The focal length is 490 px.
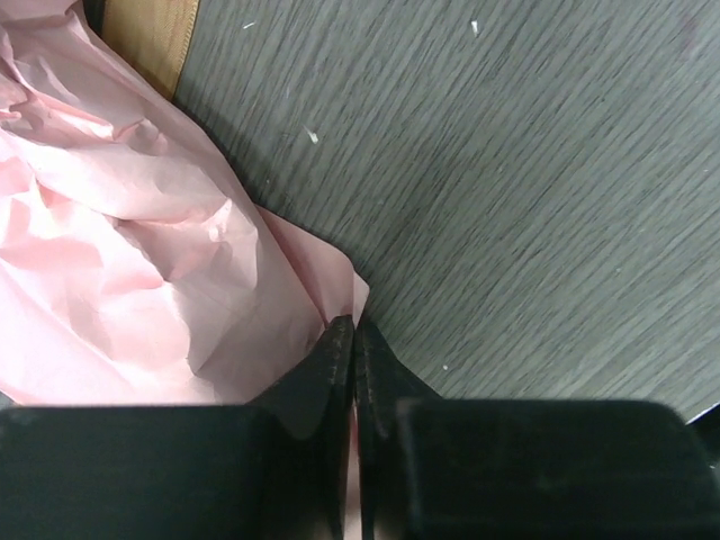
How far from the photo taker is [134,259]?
110mm

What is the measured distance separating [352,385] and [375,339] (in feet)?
0.059

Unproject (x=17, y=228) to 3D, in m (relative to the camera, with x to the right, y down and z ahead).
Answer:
(-0.080, -0.010, 0.113)

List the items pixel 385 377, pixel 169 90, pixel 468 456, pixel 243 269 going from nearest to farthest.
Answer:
pixel 468 456 → pixel 385 377 → pixel 243 269 → pixel 169 90

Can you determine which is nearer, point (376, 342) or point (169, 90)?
point (376, 342)

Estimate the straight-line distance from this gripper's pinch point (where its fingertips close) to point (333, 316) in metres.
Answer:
0.008

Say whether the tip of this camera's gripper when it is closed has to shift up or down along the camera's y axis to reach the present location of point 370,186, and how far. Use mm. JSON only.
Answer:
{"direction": "up", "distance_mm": 42}

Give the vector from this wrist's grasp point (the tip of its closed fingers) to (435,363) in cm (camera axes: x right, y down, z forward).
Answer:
(2.6, 1.0, -0.1)

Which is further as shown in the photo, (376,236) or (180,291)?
(376,236)

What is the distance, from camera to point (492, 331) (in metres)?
0.138

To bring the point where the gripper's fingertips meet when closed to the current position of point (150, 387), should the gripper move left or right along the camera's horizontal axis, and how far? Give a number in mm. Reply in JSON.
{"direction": "left", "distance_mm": 47}

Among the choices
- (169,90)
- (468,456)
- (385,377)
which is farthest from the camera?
(169,90)

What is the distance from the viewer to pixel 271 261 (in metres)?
0.126

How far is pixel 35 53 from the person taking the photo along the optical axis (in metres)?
0.109

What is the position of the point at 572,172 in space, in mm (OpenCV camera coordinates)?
(51, -23, 116)

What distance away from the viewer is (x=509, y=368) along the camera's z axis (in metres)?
0.141

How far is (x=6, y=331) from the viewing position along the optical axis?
12.8cm

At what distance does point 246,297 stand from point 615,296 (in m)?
0.093

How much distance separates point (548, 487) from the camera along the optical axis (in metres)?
0.031

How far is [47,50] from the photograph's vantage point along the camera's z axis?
0.368 ft

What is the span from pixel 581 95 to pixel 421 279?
0.061 meters

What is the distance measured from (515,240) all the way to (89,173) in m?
0.102

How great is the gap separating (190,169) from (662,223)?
0.368 ft

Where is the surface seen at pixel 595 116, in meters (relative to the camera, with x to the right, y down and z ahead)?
(0.054, -0.035, 0.110)

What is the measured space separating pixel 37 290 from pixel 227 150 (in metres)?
0.063

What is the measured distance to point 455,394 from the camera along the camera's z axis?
150 millimetres

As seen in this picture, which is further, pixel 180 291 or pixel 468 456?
pixel 180 291
